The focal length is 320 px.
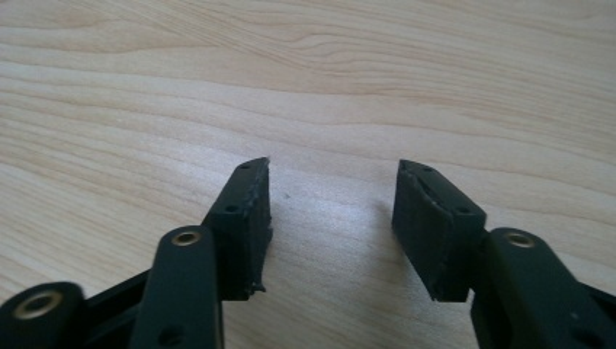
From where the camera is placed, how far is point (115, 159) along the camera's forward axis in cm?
12.0

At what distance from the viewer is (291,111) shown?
0.133m

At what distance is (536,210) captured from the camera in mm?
115

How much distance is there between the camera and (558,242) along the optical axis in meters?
0.109

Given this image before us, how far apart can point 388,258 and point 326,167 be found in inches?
1.55

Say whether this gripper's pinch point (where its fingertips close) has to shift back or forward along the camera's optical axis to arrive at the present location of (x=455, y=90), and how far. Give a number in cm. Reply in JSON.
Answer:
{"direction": "forward", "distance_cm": 2.9}

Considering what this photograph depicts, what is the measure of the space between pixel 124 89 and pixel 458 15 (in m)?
0.170

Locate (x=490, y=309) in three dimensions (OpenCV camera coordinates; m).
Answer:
(0.037, 0.028, 0.064)

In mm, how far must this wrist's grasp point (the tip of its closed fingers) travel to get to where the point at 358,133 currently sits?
31

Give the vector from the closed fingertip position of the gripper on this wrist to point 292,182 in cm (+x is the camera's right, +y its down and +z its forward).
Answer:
(-1.4, -0.4, 0.5)

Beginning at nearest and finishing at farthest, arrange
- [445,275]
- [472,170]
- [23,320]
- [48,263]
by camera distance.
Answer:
[23,320] < [445,275] < [48,263] < [472,170]

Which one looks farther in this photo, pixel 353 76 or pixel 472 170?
pixel 353 76

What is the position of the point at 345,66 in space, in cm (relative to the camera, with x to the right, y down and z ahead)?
(1.7, -5.0, 14.7)

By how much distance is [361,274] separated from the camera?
0.102 metres

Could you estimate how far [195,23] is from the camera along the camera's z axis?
15.8cm

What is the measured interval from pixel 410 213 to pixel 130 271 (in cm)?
8.8

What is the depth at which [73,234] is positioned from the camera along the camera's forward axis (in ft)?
0.347

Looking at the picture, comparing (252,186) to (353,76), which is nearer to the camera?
(252,186)

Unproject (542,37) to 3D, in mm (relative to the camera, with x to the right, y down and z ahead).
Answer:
(121, -71, 161)

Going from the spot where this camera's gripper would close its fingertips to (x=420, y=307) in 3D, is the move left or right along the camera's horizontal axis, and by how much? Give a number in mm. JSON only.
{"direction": "right", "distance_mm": 26}

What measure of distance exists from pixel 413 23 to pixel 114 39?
0.149 m

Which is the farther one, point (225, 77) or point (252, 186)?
point (225, 77)

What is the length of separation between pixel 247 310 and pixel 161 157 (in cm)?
6.6

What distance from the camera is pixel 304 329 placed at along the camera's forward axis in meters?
0.094

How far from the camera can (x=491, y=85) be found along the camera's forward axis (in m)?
0.144

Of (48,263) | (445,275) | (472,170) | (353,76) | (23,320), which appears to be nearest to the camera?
(23,320)

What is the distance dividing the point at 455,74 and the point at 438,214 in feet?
0.332
